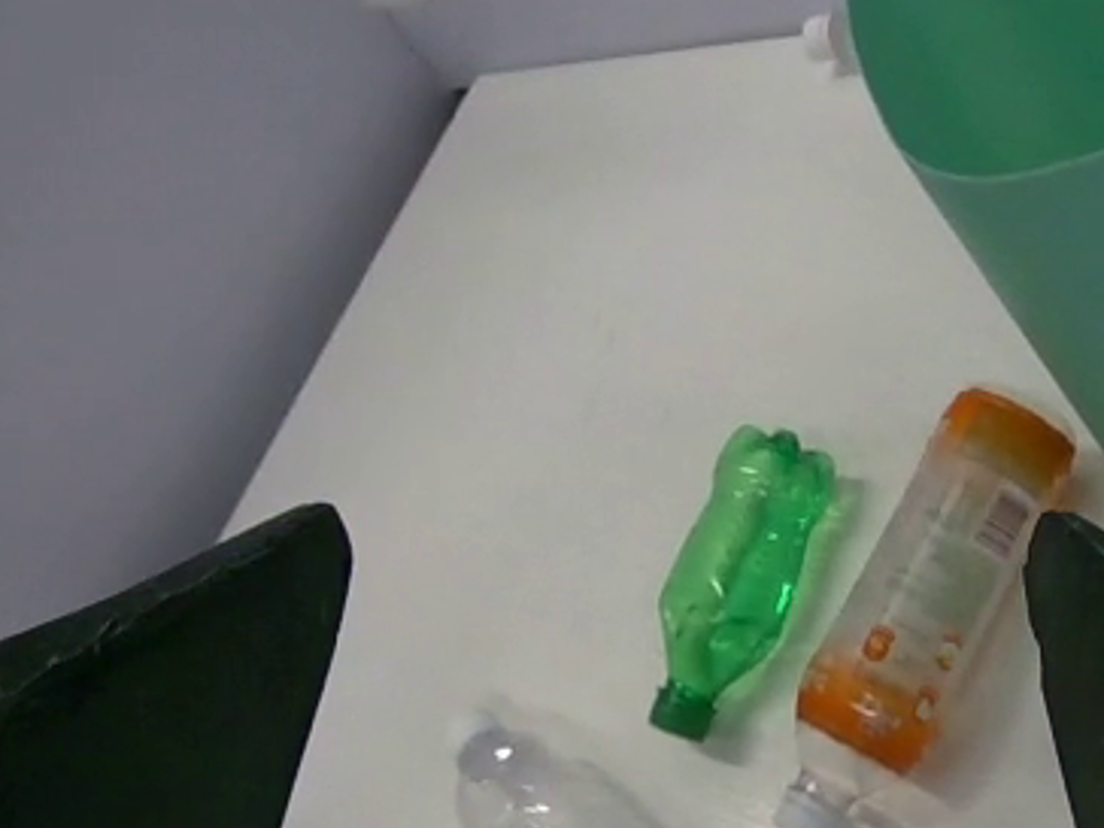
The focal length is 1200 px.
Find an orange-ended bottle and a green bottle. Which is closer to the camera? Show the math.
Orange-ended bottle: at (887, 677), depth ≈ 50.3 cm
Green bottle: at (738, 571), depth ≈ 59.1 cm
Comparison: 50.3 < 59.1
Answer: orange-ended bottle
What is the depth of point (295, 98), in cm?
97.3
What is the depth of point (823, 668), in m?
0.516
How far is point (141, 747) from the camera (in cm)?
9.9
